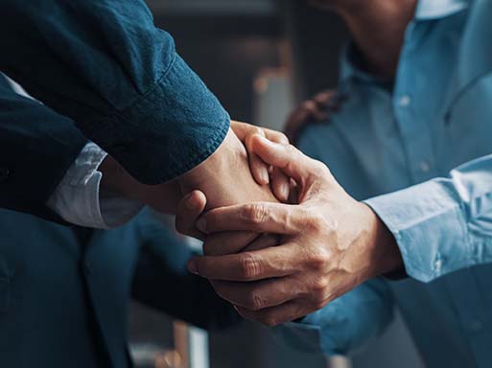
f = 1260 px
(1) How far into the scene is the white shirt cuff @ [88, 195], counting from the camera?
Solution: approximately 1144 millimetres
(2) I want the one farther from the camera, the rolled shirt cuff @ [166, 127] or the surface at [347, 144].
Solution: the surface at [347, 144]
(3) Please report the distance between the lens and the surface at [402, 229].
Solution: approximately 1175 millimetres
